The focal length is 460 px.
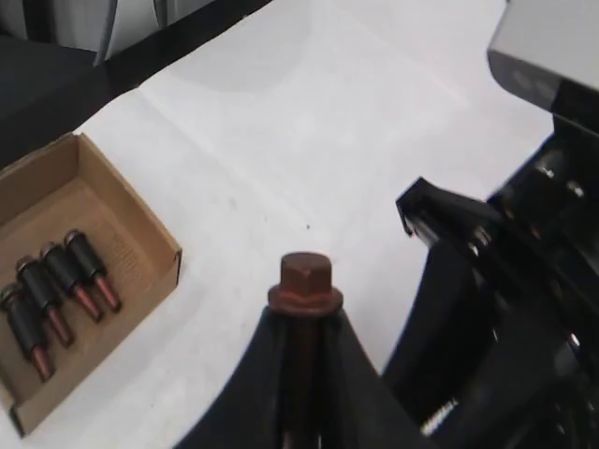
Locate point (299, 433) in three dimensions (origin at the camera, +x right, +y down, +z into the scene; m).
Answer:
(0.000, 0.050, 0.103)

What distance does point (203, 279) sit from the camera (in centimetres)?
38.0

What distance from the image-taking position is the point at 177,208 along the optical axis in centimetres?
41.6

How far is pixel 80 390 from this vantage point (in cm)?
30.9

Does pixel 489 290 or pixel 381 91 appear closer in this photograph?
pixel 489 290

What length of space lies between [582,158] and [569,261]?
0.120 ft

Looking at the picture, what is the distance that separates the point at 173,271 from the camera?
0.336m

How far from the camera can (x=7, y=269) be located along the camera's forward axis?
33.8 cm

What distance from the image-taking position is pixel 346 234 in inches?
17.52

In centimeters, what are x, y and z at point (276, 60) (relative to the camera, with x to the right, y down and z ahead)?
(-2.9, -18.0, 57.6)

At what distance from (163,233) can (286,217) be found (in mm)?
130

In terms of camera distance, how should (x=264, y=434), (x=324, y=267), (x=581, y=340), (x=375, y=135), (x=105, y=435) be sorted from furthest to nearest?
(x=375, y=135), (x=105, y=435), (x=581, y=340), (x=324, y=267), (x=264, y=434)

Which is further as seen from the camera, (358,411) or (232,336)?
(232,336)

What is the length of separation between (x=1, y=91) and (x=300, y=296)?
0.479 metres

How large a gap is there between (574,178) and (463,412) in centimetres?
9.0

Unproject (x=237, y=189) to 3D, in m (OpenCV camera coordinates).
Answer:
(-0.060, -0.015, 0.445)

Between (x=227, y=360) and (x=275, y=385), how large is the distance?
0.895 ft

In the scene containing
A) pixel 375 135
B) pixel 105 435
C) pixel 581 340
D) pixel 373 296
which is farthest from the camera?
pixel 375 135

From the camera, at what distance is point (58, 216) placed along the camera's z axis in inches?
14.83

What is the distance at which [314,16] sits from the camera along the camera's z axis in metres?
0.658

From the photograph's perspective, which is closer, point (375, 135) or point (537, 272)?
point (537, 272)

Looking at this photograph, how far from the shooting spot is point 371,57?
24.72 inches

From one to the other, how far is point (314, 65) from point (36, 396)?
0.464 m
